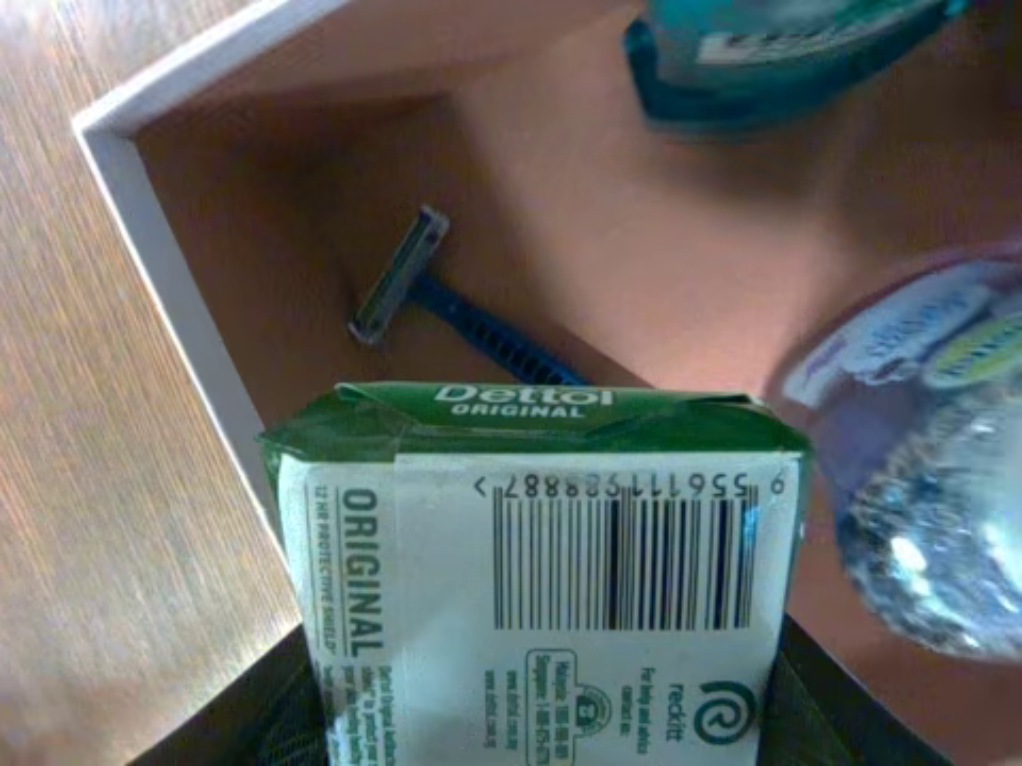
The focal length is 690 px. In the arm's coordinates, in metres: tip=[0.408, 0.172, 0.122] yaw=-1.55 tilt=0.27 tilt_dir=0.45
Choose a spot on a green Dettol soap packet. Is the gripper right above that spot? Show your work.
Green Dettol soap packet: pixel (539, 575)
Spot straight below the gripper: (520, 634)
Gap right in the picture ≈ 0.004 m
Gap up in the picture ≈ 0.021 m
Picture right, in the arm's axes = (cos(yaw), sin(yaw)) = (cos(-1.55), sin(-1.55)) = (0.021, -1.000)
Picture up, in the arm's axes = (-sin(yaw), cos(yaw)) = (1.000, 0.021)
Move = gap right * picture right + gap up * picture up = 0.004 * (0.021, -1.000) + 0.021 * (1.000, 0.021) = (0.021, -0.004) m
Target = tip + move = (0.408, 0.172) + (0.021, -0.004) = (0.429, 0.168) m
Distance to move = sqrt(0.021^2 + (-0.004)^2) = 0.021 m
Lined up (within 0.02 m)? 0.021 >= 0.02, so no
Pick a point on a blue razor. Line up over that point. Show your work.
Blue razor: pixel (433, 301)
Spot straight below the gripper: (520, 634)
Gap right in the picture ≈ -0.043 m
Gap up in the picture ≈ 0.036 m
Picture right, in the arm's axes = (cos(yaw), sin(yaw)) = (cos(-1.55), sin(-1.55)) = (0.021, -1.000)
Picture up, in the arm's axes = (-sin(yaw), cos(yaw)) = (1.000, 0.021)
Move = gap right * picture right + gap up * picture up = -0.043 * (0.021, -1.000) + 0.036 * (1.000, 0.021) = (0.035, 0.044) m
Target = tip + move = (0.408, 0.172) + (0.035, 0.044) = (0.443, 0.216) m
Distance to move = sqrt(0.035^2 + 0.044^2) = 0.056 m
Lined up to begin with (within 0.02 m)? 0.056 >= 0.02, so no
